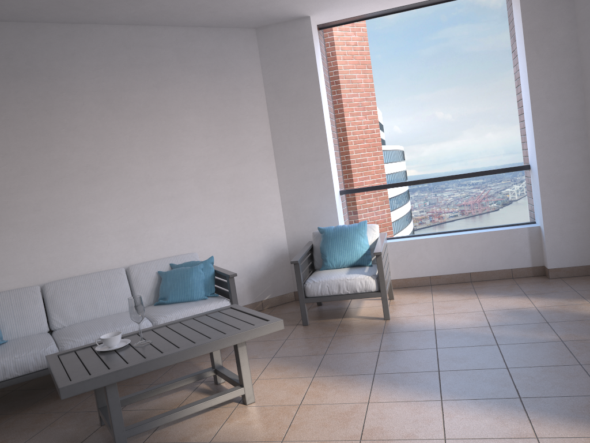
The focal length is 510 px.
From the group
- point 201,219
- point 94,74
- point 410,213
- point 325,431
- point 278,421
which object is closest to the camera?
point 325,431

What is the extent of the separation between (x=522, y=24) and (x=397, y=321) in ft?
9.71

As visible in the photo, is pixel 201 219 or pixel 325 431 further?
pixel 201 219

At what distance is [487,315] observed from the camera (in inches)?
162

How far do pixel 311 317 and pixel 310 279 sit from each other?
43 cm

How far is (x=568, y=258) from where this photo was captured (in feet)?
15.9

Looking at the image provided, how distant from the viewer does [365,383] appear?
3.15 m

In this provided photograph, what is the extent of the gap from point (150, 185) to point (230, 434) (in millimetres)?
2675

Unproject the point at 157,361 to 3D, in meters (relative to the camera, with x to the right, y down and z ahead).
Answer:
(-0.73, 0.74, 2.71)

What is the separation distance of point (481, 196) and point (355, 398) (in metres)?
3.10

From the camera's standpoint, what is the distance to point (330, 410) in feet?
9.35

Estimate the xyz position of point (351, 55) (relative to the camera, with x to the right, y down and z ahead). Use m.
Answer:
(0.88, -2.58, 7.92)

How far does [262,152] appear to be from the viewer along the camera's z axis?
5.35 meters

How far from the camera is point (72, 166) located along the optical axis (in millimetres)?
4406

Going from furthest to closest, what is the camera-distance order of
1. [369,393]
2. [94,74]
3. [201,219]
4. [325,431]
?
[201,219], [94,74], [369,393], [325,431]

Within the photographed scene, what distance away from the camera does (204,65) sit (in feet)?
16.5

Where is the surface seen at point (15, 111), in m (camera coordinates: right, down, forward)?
(-2.29, -0.90, 4.19)

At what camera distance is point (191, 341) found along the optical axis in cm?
294

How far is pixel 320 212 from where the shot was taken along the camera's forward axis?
5372 millimetres

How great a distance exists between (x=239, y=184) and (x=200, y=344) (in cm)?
259

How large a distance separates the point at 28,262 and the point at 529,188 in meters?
4.74

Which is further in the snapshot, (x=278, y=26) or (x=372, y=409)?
(x=278, y=26)

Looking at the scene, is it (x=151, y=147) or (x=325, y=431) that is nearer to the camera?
(x=325, y=431)
